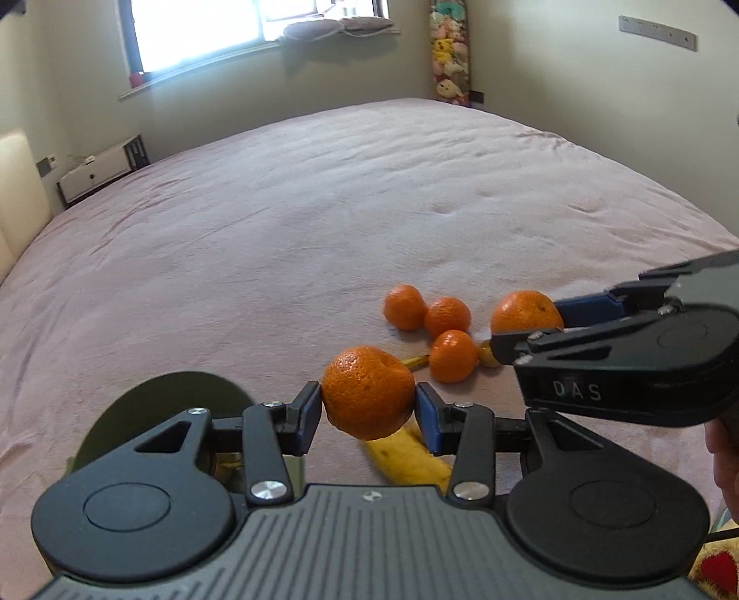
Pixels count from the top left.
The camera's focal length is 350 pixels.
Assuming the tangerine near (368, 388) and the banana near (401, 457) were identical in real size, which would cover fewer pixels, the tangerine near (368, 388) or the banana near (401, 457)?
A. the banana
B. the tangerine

A

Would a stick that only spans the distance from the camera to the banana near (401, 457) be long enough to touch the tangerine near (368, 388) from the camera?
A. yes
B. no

A

